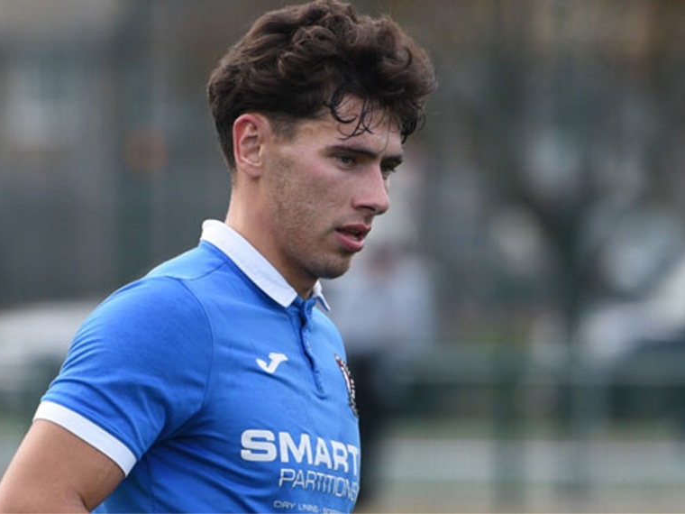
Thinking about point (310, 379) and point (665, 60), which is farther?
point (665, 60)

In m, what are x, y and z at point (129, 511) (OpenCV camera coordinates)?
(-0.40, 0.48, 7.05)

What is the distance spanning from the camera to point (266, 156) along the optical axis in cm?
749

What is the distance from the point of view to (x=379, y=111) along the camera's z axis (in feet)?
24.6

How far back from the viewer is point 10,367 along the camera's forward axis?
25.9 metres

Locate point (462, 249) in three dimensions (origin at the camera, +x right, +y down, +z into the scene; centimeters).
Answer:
(141, -9, 4363)

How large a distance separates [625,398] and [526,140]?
28.8ft

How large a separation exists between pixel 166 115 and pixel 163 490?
30895 millimetres

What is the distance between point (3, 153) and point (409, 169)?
85.6ft

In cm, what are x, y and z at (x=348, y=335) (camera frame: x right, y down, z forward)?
(4, 49, 2297)

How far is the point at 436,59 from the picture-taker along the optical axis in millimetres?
33003

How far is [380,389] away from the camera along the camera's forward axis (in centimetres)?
2350

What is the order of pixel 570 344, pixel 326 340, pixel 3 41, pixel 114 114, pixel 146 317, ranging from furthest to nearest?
1. pixel 3 41
2. pixel 114 114
3. pixel 570 344
4. pixel 326 340
5. pixel 146 317

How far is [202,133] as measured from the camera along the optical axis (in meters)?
40.2

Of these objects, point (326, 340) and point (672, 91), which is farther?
point (672, 91)

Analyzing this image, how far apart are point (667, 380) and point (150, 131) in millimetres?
7781

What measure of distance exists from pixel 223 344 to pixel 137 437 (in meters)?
0.39

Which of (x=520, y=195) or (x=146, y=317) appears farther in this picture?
(x=520, y=195)

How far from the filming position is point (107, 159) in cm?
4227

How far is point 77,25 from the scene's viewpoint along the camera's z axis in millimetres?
50176

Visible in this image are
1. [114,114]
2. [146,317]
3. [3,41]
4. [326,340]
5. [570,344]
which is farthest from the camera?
[3,41]

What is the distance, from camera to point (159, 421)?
269 inches

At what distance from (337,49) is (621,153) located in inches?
1091
